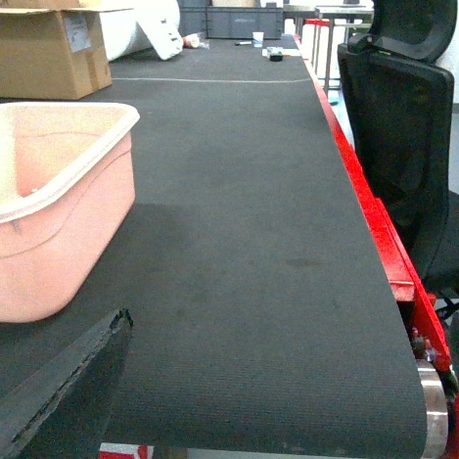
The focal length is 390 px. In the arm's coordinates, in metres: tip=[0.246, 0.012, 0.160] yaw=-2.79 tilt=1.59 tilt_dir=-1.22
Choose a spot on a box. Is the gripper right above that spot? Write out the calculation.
Box: at (10, 267)
Where the gripper would land: below the picture
Offset right in the picture ≈ -0.215 m
Offset up in the picture ≈ 0.191 m
Picture right, in the arm's axes = (cos(yaw), sin(yaw)) = (cos(-2.79), sin(-2.79)) = (-0.939, -0.344)
Picture up, in the arm's axes = (-sin(yaw), cos(yaw)) = (0.344, -0.939)
Move = offset right × picture right + offset up × picture up = -0.215 × (-0.939, -0.344) + 0.191 × (0.344, -0.939) = (0.268, -0.105) m
Goal = tip + move = (0.246, 0.012) + (0.268, -0.105) = (0.514, -0.093) m
Length of the move = √(0.268² + (-0.105)²) = 0.288 m
Lined up (within 0.02 m)? 0.288 ≥ 0.02, so no
